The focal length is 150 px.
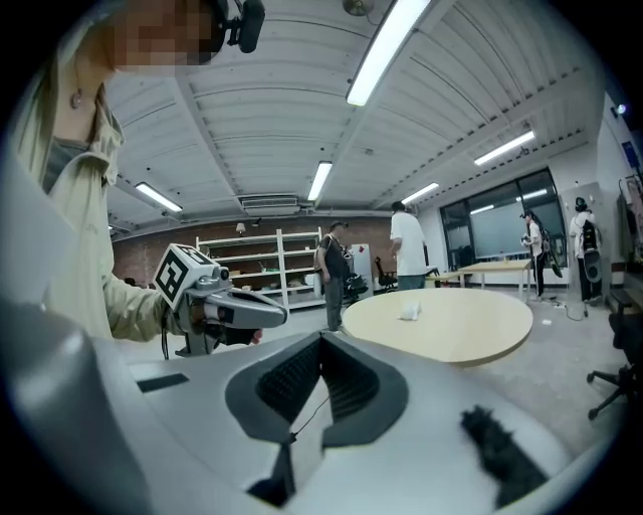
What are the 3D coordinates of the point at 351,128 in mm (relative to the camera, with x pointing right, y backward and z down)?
(369, -1660, -1781)

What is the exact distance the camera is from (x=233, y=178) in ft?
8.619

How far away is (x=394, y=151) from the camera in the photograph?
7.571 feet

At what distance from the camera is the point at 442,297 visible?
88.9 cm

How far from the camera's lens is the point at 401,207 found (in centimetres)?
179.2

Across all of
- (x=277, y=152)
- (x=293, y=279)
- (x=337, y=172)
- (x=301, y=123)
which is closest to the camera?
(x=301, y=123)

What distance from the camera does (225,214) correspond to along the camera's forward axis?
12.881 ft

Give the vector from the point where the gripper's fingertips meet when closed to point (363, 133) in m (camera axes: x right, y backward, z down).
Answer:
(0.610, -1.785, -1.991)

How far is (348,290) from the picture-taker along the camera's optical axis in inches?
141.59

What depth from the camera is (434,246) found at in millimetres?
4816

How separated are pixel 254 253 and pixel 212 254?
1221 millimetres

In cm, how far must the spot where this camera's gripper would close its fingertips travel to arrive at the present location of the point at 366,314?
81.1

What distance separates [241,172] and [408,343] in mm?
3420

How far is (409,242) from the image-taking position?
162.8 centimetres

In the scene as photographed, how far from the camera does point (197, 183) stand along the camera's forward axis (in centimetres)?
239.1

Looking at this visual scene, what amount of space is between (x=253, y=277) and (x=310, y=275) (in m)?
1.539

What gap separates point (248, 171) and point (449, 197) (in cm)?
584.8

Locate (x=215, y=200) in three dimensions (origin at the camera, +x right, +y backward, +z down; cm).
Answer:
(-271.4, -318.4, -147.6)

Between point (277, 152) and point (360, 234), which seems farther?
point (360, 234)

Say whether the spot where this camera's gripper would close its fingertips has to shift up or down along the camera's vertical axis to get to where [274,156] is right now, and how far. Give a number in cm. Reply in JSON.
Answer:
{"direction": "up", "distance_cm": 183.5}

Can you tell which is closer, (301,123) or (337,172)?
(301,123)

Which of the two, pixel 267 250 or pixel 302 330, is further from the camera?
pixel 267 250

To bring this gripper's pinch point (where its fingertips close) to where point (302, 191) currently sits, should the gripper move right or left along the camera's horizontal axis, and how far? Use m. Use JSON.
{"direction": "left", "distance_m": 0.538}

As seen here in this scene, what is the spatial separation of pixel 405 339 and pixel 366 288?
3122mm

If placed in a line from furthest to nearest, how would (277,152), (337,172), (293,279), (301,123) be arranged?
(293,279) > (337,172) > (277,152) > (301,123)

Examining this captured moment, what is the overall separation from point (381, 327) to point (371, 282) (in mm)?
3828

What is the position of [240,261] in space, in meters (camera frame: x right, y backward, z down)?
(-2.247, -3.788, 0.040)
